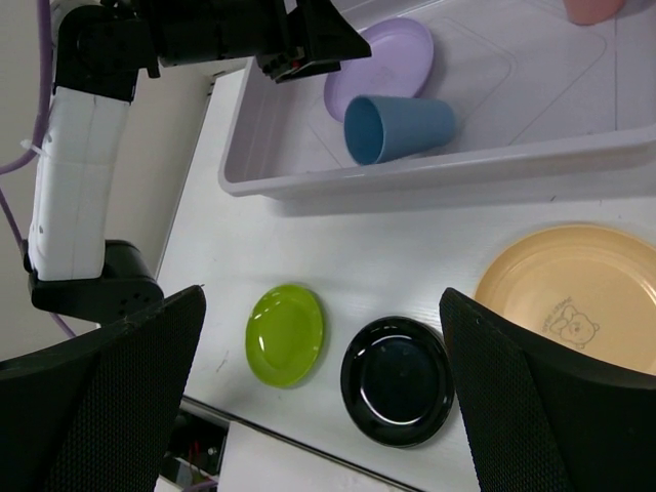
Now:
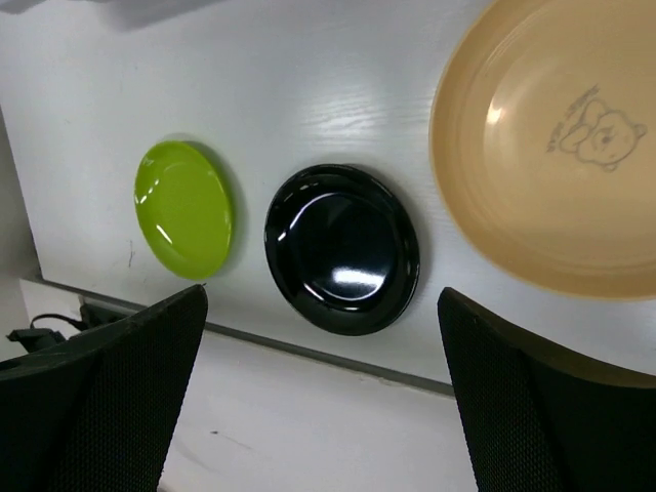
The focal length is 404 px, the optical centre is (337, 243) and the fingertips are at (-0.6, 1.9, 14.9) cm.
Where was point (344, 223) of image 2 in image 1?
[403, 361]
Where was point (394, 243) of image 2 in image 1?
[436, 381]
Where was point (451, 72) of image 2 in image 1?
[487, 275]
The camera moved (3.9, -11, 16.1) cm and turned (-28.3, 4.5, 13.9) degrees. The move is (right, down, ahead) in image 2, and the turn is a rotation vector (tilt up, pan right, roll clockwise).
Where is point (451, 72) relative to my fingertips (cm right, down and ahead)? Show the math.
Match in image 1: (487, 275)
Lens distortion: small
Without the rotation = (487, 275) rotated by (28.3, -4.5, -13.9) degrees = (444, 31)
Parallax in y = 31 - 72 = -41 px
Pixels from centre = 31 - 243 = -212 px
Depth = (focal length * move down - pixels from centre * move ahead) / parallax = (404 * (-11) - (-212) * 16.1) / (-41) = (-4444 - (-3413.2)) / (-41) = -1030.8 / (-41) = 25.1 cm
Right of the camera = (x - centre x) * depth / focal length = (451 - 337) * 25.1 / 404 = 7.1 cm
Down from the camera = (y - centre y) * depth / focal length = (72 - 243) * 25.1 / 404 = -10.6 cm
From the fingertips = (right, down, depth) - fingertips = (7.1, -10.6, 25.1) - (-0.6, 1.9, 14.9) = (7.7, -12.5, 10.2) cm
Would closing now pinch that exact spot? no
